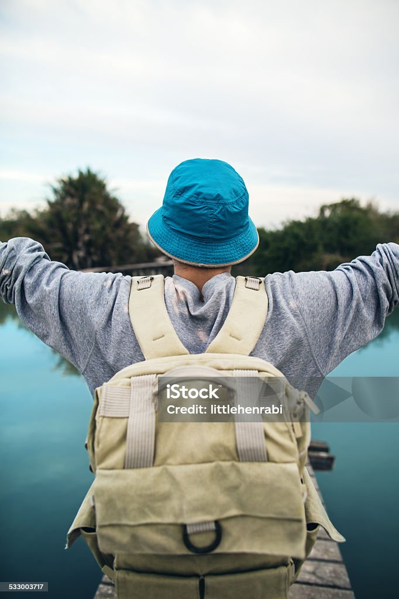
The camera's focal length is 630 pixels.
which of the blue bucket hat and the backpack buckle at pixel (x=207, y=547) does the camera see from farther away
the blue bucket hat

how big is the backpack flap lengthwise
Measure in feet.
around 1.3 ft

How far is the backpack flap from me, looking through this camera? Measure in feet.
The depth is 3.9 ft.

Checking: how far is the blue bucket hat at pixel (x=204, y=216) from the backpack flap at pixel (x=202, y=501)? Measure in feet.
Around 2.1 ft, point to point.

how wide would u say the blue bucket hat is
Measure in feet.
0.8 ft or so.

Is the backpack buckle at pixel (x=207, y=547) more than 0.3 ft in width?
No.

